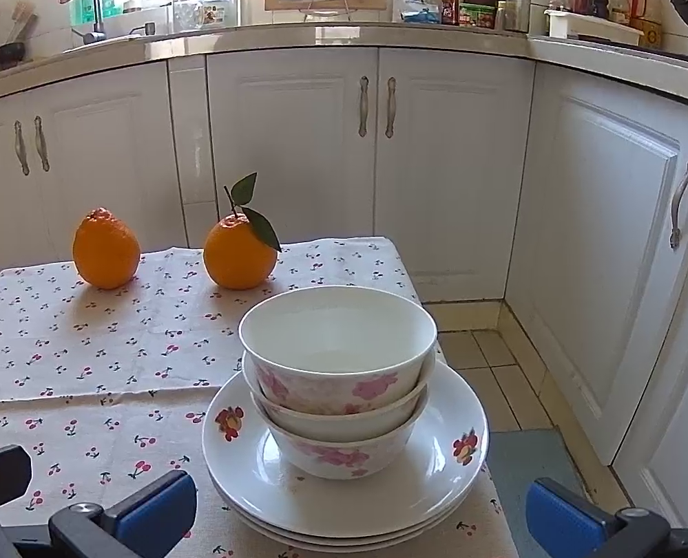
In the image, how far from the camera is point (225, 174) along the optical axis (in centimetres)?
117.4

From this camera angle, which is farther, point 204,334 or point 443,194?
point 443,194

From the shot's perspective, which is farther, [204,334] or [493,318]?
[493,318]

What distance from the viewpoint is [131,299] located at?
54.4 centimetres

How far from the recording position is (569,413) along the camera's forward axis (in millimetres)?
1019

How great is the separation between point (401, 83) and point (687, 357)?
817 millimetres

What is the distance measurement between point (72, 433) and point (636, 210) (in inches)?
33.58

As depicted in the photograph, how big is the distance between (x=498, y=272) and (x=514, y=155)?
337 mm

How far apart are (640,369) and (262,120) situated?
0.927 metres

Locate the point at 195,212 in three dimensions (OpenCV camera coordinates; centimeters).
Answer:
(-35.8, -16.9, 120.8)

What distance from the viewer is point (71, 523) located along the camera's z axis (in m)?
0.073

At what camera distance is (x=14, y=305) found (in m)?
0.542

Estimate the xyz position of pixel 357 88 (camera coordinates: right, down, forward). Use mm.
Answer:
(26, -433, 1107)

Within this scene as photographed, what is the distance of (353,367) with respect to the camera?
1.026 feet

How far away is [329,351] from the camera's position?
1.037 feet

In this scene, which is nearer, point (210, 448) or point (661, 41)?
point (210, 448)

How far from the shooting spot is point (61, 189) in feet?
3.700

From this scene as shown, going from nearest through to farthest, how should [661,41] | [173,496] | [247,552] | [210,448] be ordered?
[173,496] < [247,552] < [210,448] < [661,41]

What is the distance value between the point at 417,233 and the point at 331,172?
270 mm

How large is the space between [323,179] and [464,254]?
421 millimetres

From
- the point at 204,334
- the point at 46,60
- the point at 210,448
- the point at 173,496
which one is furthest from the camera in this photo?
the point at 46,60

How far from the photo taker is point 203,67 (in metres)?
1.048

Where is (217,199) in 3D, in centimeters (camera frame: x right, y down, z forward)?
(-29.9, -19.6, 119.7)
